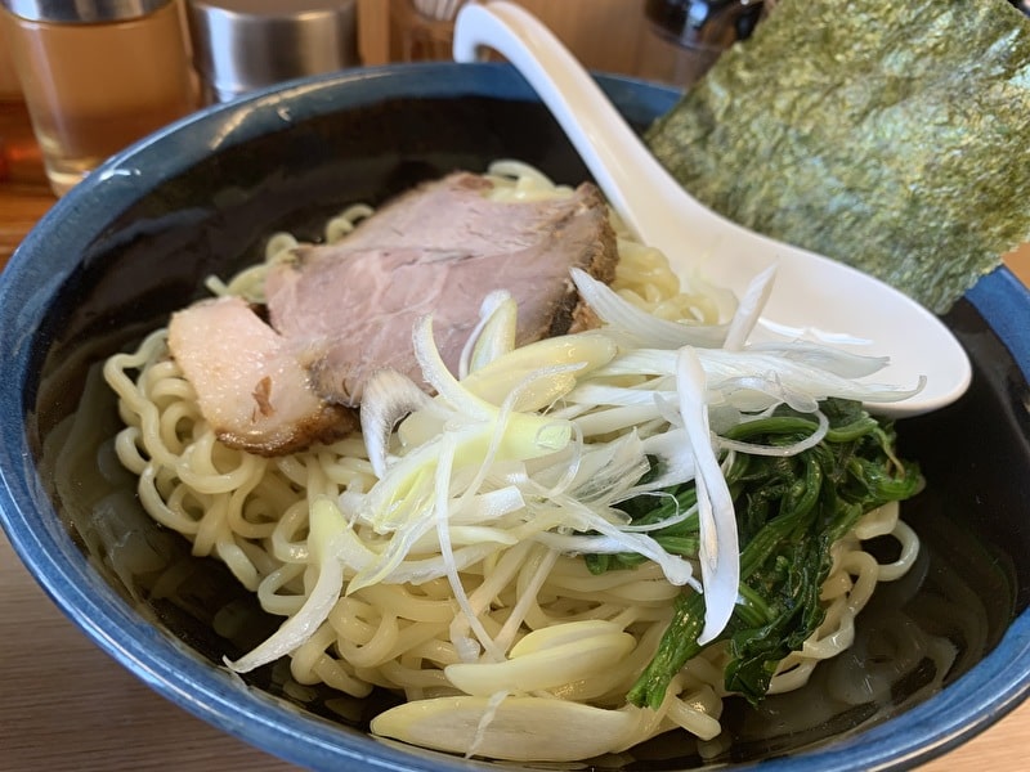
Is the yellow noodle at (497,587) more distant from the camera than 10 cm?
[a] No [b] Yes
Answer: b
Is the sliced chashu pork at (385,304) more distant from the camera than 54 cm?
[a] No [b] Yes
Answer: a
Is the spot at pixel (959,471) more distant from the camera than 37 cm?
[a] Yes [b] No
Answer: b
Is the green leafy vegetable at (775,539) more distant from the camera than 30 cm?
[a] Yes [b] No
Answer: b
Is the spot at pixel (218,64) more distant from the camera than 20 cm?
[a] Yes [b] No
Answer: a
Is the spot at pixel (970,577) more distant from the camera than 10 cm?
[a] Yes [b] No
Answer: a
